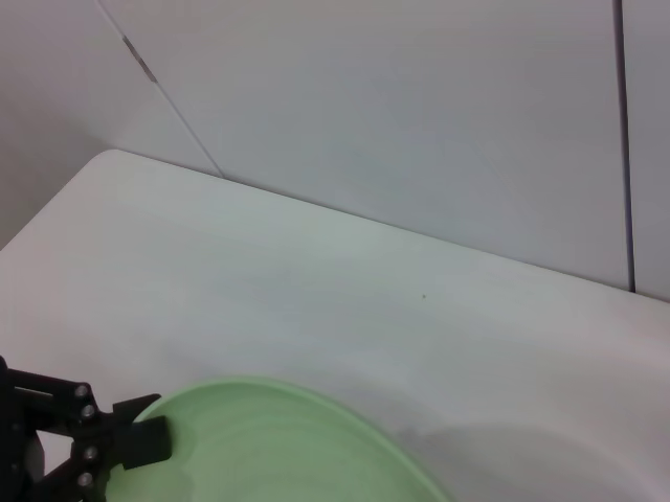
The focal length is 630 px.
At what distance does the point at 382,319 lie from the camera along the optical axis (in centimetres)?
46.5

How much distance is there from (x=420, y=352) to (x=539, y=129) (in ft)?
0.569

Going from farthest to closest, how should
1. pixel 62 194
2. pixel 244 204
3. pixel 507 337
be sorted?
pixel 62 194
pixel 244 204
pixel 507 337

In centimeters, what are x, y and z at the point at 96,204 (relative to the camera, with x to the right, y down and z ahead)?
(-27.0, -5.3, 70.2)

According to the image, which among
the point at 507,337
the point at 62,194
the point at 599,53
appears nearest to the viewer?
the point at 599,53

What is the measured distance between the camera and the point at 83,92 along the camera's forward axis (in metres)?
0.678

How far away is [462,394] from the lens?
40.7cm

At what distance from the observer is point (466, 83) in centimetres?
34.4

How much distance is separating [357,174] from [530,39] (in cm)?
20.7

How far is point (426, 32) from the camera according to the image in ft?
1.087

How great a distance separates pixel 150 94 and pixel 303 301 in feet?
0.817

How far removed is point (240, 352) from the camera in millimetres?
492

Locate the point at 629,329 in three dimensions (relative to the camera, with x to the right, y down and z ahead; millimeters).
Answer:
(178, 48, 395)

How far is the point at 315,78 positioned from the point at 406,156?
0.079 m

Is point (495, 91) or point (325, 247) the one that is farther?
point (325, 247)

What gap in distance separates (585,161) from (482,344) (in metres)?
0.143

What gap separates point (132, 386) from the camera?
50.8 centimetres

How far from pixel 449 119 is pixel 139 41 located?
28.4 cm

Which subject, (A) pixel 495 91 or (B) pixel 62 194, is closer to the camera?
(A) pixel 495 91

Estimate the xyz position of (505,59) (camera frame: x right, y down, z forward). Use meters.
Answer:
(0.081, -0.096, 0.316)

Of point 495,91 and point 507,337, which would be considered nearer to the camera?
point 495,91

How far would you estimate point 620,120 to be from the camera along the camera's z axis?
30.7cm

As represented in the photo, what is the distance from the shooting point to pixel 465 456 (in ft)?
1.249
